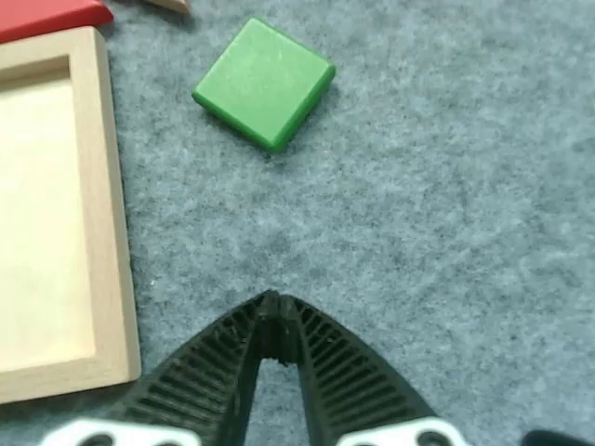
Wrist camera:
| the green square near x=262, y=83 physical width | 4 centimetres. |
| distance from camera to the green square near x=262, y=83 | 14 centimetres. |
